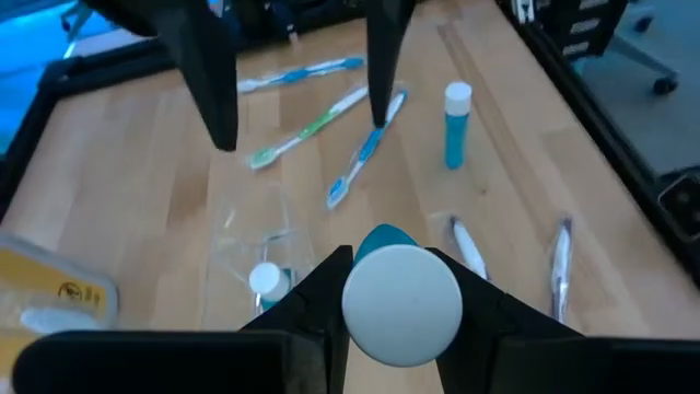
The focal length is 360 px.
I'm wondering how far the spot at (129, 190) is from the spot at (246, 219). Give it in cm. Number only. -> 18.1
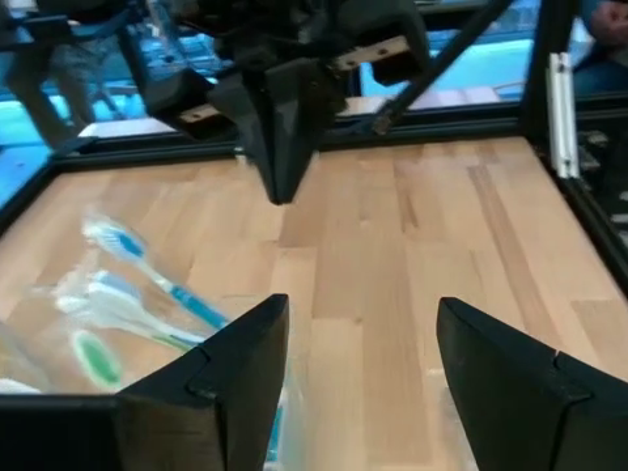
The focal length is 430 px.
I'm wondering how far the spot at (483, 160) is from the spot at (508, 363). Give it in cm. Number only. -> 54.3
